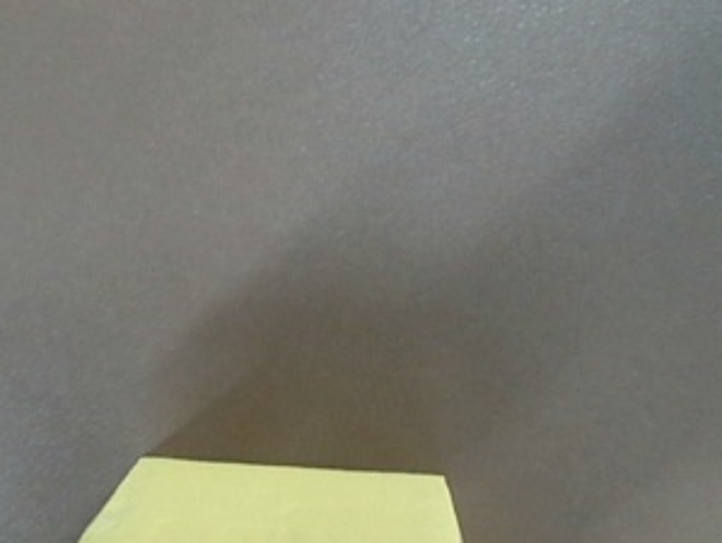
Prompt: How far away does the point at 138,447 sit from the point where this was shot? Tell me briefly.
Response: Roughly 0.182 metres.

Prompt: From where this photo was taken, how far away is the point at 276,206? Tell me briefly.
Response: About 0.178 metres.

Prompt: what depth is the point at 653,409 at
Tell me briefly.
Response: 0.182 metres, roughly.

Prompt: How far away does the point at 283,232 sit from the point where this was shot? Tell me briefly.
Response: About 0.178 metres from the camera.

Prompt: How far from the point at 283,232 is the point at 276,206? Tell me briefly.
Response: I get 0.005 metres.

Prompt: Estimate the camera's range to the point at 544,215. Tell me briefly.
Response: I'd estimate 0.178 metres.

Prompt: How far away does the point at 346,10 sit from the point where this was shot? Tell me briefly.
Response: 0.175 metres, roughly.

